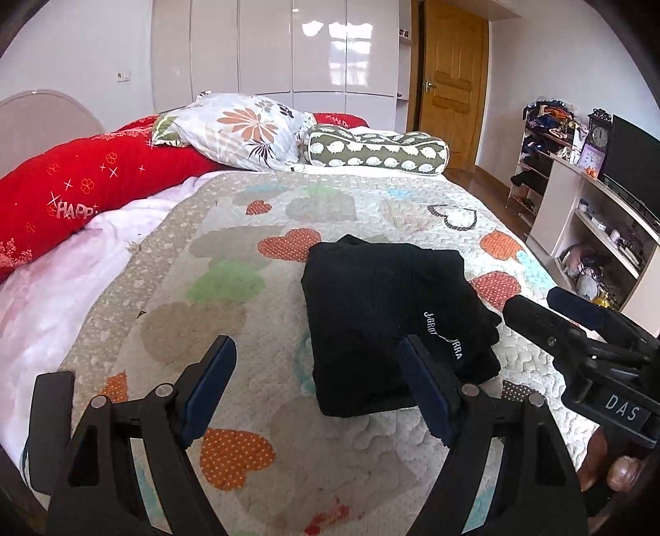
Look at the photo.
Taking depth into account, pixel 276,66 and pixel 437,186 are 180.7 centimetres apart.
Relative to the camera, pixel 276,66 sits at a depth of 151.8 centimetres.
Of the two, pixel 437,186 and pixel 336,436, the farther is pixel 437,186.
